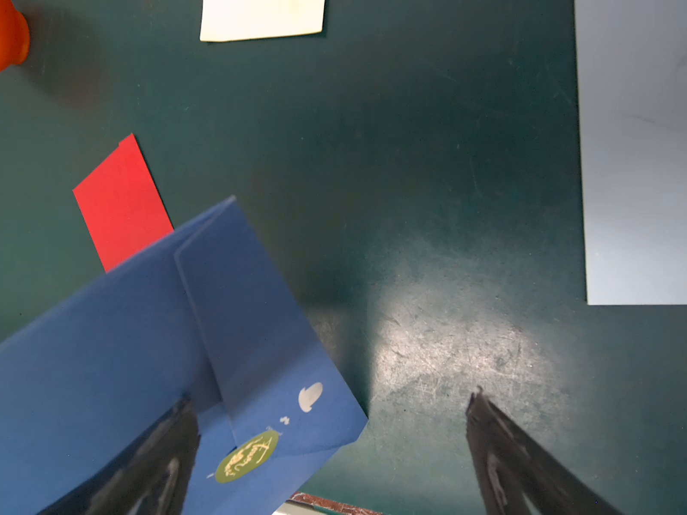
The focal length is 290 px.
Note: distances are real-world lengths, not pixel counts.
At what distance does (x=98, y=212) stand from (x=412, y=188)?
324mm

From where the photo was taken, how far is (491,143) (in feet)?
0.605

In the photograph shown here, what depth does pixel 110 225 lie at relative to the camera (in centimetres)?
29.1

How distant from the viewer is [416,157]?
0.649 ft

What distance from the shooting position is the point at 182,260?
77 millimetres

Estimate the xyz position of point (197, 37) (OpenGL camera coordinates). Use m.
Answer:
(-0.124, 0.174, -0.234)

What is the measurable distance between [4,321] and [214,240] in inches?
20.92

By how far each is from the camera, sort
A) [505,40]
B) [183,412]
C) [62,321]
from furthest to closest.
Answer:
[505,40]
[183,412]
[62,321]

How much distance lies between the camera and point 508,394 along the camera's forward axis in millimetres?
200

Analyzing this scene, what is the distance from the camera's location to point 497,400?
20.2 cm

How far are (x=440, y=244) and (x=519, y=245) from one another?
0.046 meters

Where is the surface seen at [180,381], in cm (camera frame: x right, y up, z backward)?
(-5.2, -3.7, -9.0)

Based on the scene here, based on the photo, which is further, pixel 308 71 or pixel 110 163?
pixel 110 163

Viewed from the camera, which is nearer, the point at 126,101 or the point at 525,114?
the point at 525,114

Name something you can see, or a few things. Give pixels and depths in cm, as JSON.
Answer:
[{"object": "gold seal", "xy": [247, 457], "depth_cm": 13.4}]

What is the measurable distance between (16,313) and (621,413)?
2.069ft

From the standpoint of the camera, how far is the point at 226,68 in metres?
0.230

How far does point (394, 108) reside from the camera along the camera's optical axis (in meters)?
0.198
